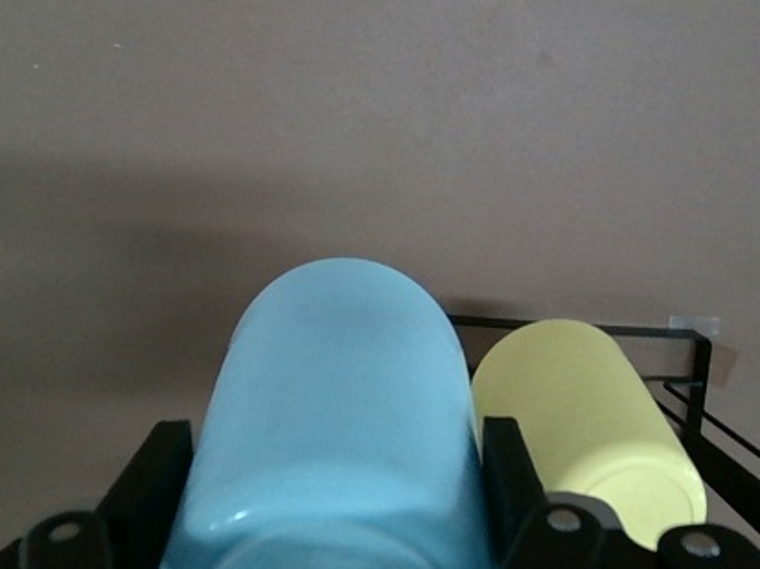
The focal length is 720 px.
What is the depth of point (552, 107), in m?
0.384
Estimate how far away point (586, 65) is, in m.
0.384
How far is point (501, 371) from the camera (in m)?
0.291
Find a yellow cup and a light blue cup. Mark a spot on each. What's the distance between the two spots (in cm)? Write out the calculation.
Yellow cup: at (600, 439), depth ≈ 23.8 cm
Light blue cup: at (333, 501), depth ≈ 11.5 cm
Offset in the image plane ≈ 8.8 cm
Depth offset = 23.8 − 11.5 = 12.3 cm
Total distance = √(offset in the image plane² + depth offset²) = √(8.8² + 12.3²) = 15.1 cm
